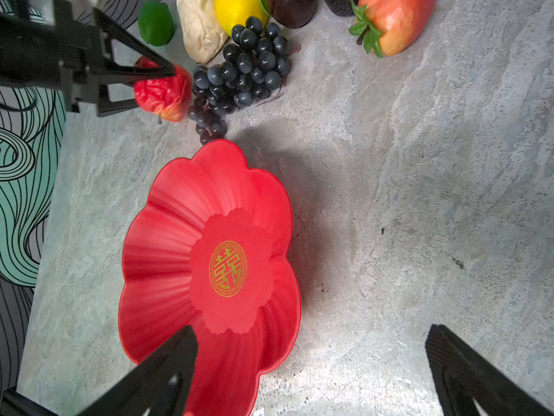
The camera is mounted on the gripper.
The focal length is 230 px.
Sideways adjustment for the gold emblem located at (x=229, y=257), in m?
About 0.095 meters to the left.

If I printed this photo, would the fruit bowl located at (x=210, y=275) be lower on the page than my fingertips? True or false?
False.

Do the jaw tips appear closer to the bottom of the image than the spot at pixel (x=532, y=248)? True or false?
True.

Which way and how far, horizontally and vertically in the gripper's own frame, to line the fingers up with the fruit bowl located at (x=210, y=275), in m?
Move 0.121 meters to the left and 0.110 meters down.

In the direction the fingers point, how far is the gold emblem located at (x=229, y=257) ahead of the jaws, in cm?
Around 15.9 centimeters forward.

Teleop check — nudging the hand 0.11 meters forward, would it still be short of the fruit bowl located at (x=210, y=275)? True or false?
True

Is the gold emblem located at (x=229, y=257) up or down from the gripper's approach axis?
It's down.

